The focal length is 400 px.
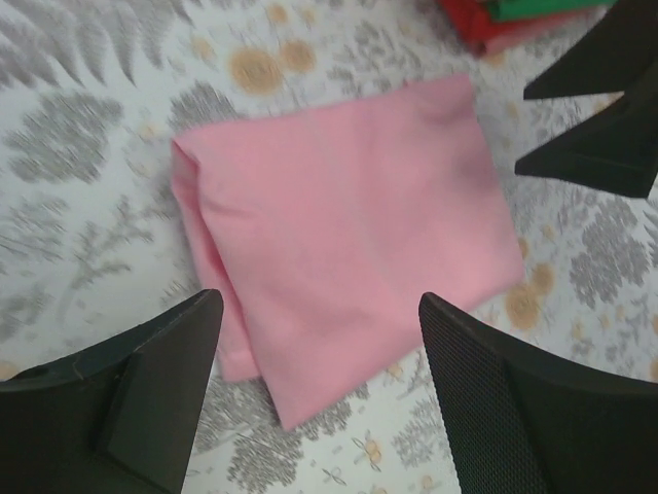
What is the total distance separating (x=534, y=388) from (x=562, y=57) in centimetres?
32.9

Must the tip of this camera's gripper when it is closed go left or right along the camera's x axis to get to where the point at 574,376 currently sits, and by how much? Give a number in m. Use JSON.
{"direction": "right", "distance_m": 0.047}

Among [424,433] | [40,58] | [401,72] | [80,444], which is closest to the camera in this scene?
[80,444]

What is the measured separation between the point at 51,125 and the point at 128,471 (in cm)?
24.3

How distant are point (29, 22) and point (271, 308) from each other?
0.24 meters

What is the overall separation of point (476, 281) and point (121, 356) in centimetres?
28.8

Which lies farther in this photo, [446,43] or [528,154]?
[446,43]

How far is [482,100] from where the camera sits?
1.317 ft

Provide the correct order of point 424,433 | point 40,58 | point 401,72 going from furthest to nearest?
point 401,72
point 424,433
point 40,58

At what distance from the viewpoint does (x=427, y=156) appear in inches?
12.73

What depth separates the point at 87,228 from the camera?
0.808 ft

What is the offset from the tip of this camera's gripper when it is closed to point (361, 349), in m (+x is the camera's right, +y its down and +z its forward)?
(0.028, 0.047, 0.118)

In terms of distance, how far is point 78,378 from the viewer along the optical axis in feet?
0.23

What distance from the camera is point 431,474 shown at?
1.025 ft

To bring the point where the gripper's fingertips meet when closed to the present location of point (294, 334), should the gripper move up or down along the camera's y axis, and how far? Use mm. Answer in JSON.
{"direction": "down", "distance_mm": 35}

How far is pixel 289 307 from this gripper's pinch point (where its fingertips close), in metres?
0.10

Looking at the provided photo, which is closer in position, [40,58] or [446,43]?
[40,58]

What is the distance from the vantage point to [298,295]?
252 mm

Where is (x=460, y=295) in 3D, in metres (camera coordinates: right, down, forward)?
(0.107, 0.035, 0.311)

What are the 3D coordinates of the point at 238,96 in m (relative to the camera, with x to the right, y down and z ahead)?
(-0.062, -0.115, 0.299)

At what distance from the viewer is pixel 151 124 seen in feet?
0.89

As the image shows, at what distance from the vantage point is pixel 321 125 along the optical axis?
296 millimetres

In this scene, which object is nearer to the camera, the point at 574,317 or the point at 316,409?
the point at 316,409

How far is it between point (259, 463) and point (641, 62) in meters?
0.39

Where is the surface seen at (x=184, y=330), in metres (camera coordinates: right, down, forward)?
(-0.038, 0.022, 0.111)

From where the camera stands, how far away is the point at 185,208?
253 mm

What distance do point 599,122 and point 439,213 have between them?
11.7cm
